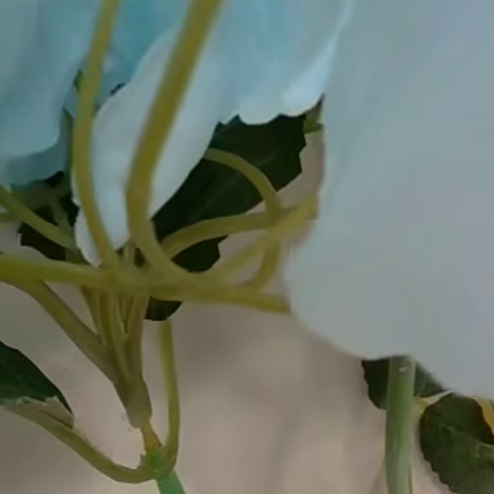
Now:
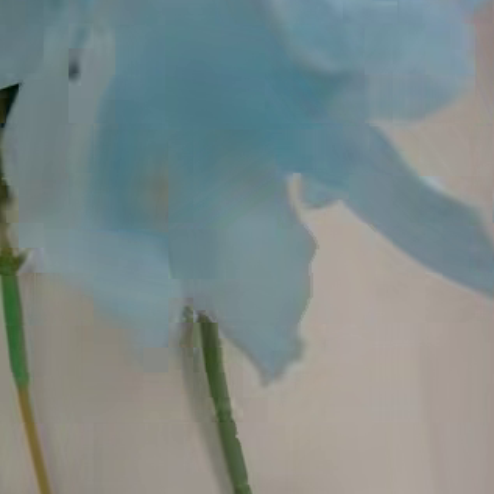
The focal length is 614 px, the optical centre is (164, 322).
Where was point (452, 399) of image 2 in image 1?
out of view
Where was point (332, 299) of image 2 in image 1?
out of view
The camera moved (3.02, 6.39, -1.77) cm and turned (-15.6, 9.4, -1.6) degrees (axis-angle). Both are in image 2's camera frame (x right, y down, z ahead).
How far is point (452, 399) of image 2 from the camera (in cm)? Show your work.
In image 1: out of view, so can't triangulate
Depth ≈ 27.4 cm
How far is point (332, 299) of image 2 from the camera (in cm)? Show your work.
In image 1: out of view, so can't triangulate
Depth ≈ 22.2 cm
